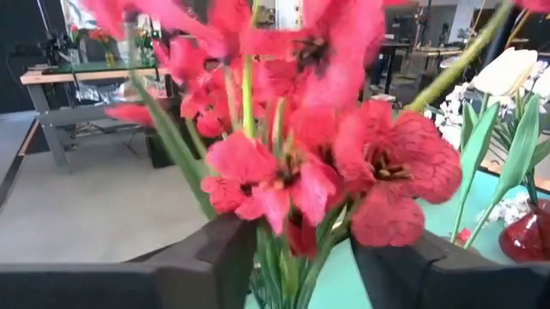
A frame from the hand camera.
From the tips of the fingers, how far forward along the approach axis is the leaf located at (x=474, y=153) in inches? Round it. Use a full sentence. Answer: Counting only the direction the gripper points, the leaf located at (x=474, y=153) is ahead of the jaw tips by 7 inches.
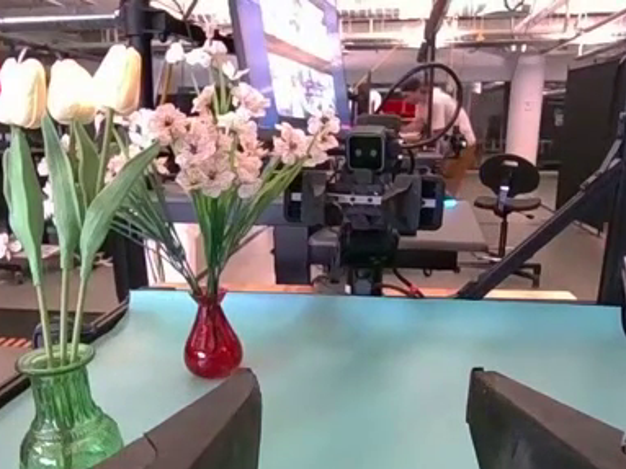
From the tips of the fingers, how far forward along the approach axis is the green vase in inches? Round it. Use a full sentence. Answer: Counting only the direction the gripper points, the green vase is ahead of the jaw tips by 8 inches.
